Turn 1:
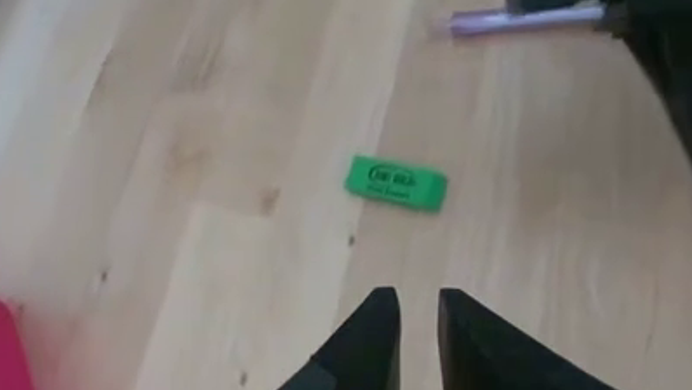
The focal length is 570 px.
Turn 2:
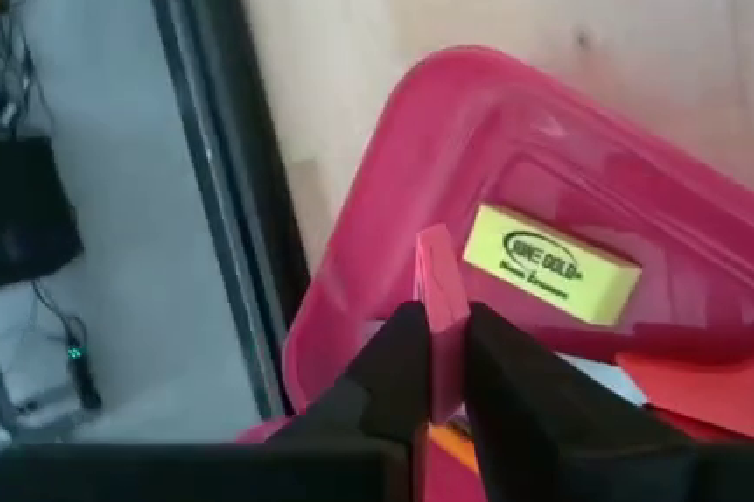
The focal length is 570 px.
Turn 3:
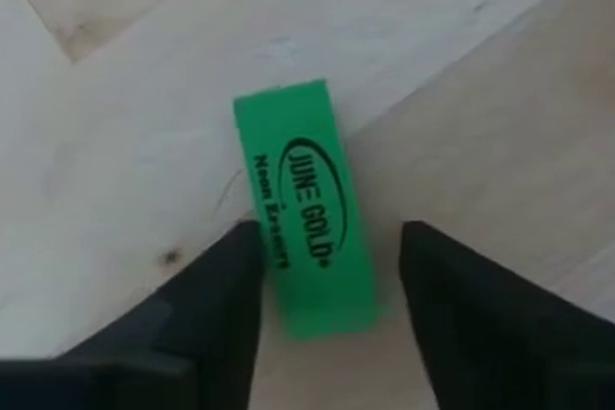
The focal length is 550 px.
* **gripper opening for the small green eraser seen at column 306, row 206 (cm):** 1.8
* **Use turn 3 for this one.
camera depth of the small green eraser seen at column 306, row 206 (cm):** 10.1
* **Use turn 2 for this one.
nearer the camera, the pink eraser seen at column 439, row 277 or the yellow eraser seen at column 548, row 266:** pink eraser
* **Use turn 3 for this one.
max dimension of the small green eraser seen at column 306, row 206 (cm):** 4.7
